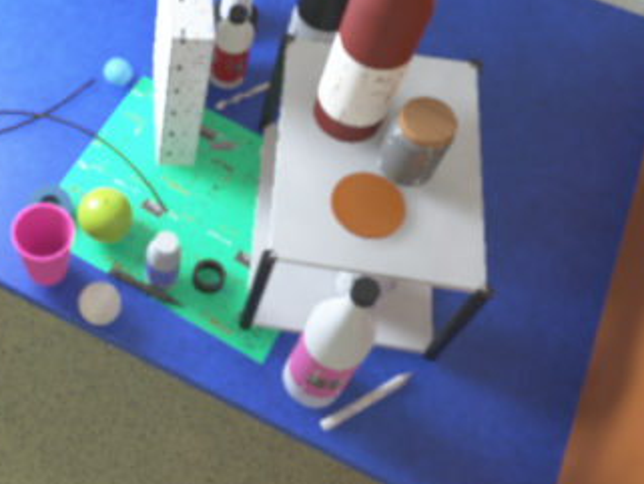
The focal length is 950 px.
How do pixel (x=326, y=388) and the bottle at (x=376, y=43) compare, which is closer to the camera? bottle at (x=376, y=43)
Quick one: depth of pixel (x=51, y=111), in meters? 1.42
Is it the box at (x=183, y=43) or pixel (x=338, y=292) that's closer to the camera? box at (x=183, y=43)
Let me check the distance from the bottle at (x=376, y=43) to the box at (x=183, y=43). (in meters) 0.25
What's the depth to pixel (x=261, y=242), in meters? 1.38
